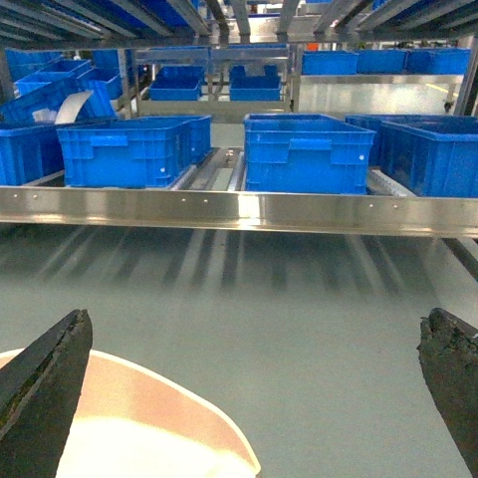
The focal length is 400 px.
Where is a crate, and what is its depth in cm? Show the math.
Location: (298, 153)
Opposite edges: (246, 152), (367, 155)
Span in pixels = √((367 − 246)² + (155 − 152)²) = 121 px
True span ≈ 31.2 cm
Depth = focal length × true span ÷ span in pixels = 400 × 31.2 ÷ 121 = 103.1 cm
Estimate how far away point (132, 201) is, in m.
1.121
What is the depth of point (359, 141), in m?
0.997
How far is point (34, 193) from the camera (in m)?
1.149
